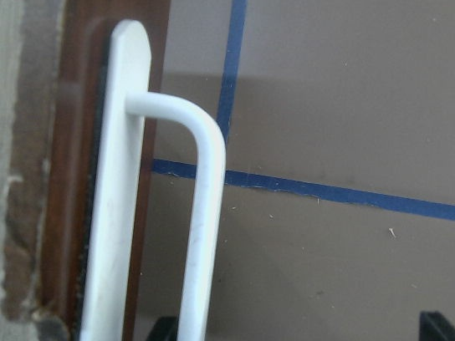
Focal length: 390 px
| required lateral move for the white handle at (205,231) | left |
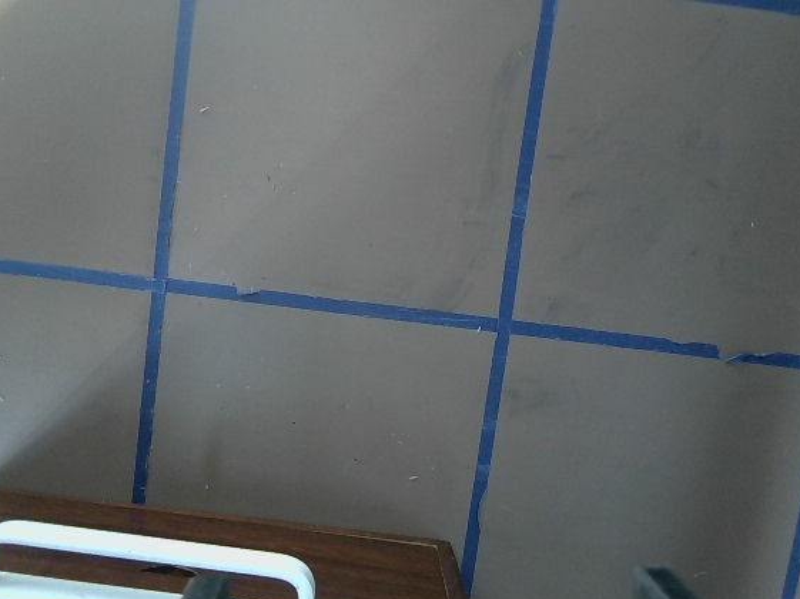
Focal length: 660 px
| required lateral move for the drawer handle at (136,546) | left |
